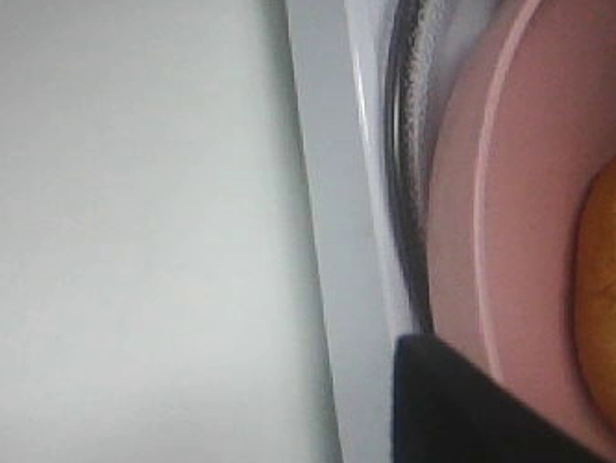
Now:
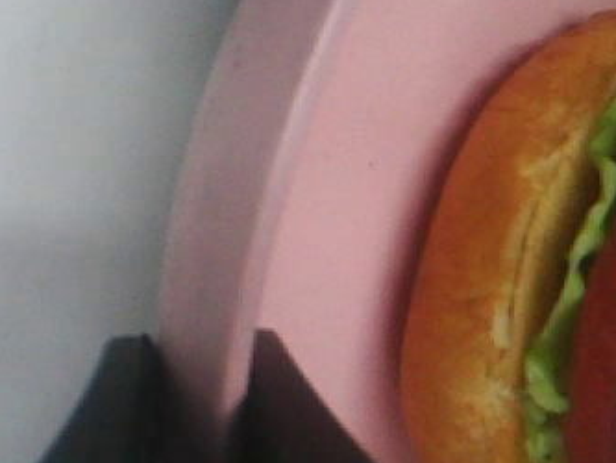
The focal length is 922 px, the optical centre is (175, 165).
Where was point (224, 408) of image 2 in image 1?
moved
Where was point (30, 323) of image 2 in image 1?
out of view
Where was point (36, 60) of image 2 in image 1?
[151, 286]
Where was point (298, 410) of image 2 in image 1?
on the gripper
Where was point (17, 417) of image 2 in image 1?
out of view
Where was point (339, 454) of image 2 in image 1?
on the gripper
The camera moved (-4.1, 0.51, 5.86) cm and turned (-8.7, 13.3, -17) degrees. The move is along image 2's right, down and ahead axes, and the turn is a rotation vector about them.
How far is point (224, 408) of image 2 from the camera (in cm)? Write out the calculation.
Match in image 1: it moved, so can't triangulate
Estimated depth ≈ 9.8 cm
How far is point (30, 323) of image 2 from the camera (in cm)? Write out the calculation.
Match in image 1: out of view, so can't triangulate
Estimated depth ≈ 21.1 cm
